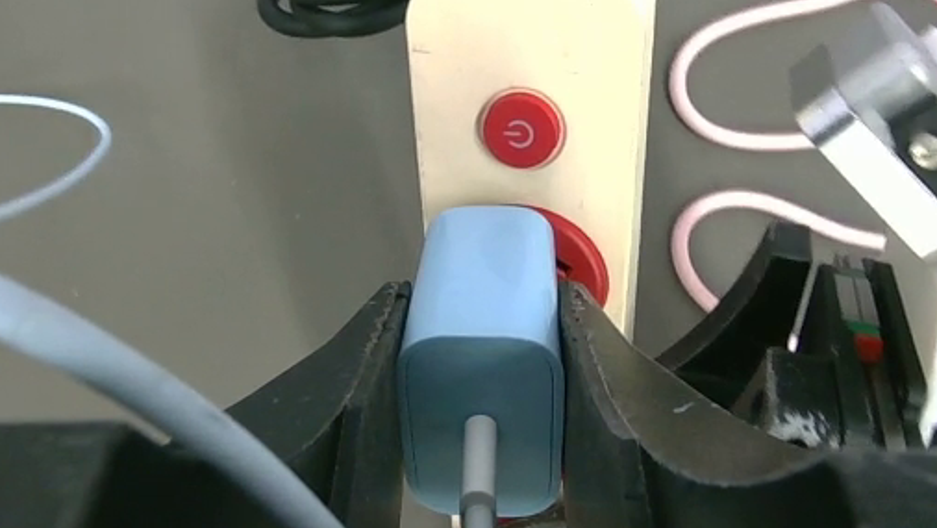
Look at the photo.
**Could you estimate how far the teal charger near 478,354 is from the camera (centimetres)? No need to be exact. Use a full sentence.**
In this image, the depth of the teal charger near 478,354 is roughly 12 cm.

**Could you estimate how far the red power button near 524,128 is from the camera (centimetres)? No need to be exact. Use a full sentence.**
In this image, the depth of the red power button near 524,128 is roughly 15 cm.

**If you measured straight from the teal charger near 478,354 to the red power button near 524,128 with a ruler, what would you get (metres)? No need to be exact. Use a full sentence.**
Between the teal charger near 478,354 and the red power button near 524,128, the distance is 0.05 m.

